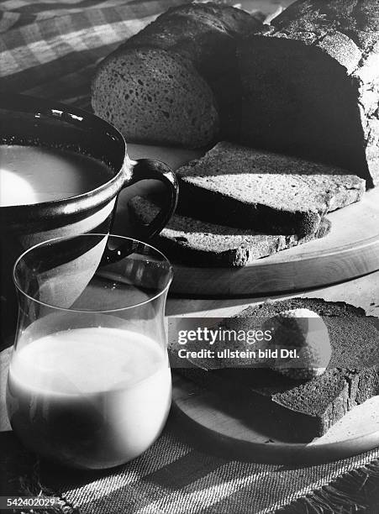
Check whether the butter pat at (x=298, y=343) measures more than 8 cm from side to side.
No
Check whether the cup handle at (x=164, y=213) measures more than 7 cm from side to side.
No
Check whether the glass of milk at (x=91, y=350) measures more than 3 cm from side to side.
Yes
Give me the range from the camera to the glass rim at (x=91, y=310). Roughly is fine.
Maybe 52 cm.
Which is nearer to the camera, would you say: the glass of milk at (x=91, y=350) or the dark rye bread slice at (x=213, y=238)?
Looks like the glass of milk.
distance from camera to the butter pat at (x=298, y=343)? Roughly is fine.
The butter pat at (x=298, y=343) sits about 57 cm away.
